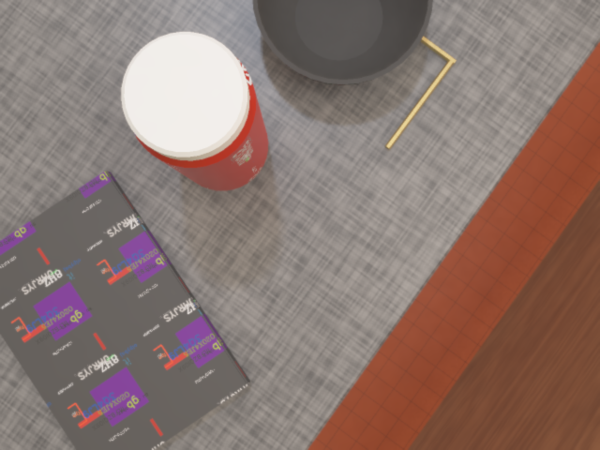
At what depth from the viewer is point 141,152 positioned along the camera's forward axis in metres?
0.419

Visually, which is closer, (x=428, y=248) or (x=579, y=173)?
(x=428, y=248)

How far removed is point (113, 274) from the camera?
1.328 ft

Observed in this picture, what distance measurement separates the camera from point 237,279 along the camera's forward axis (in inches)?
16.38

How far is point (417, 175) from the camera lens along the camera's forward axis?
0.419m

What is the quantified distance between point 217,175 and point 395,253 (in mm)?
146

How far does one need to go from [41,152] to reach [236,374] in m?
0.203

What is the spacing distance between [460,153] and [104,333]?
0.887ft

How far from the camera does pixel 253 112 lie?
295 mm

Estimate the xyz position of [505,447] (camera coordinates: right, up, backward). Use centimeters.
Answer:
(26.6, -28.8, -78.6)

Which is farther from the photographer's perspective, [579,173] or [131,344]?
[579,173]

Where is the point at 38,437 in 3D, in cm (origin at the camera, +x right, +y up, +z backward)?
(-17.7, -14.4, -41.2)

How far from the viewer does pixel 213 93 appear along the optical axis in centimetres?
27.6

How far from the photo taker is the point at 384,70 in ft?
1.247

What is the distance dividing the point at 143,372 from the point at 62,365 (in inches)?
2.14

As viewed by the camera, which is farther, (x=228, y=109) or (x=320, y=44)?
(x=320, y=44)

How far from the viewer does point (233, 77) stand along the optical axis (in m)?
0.276
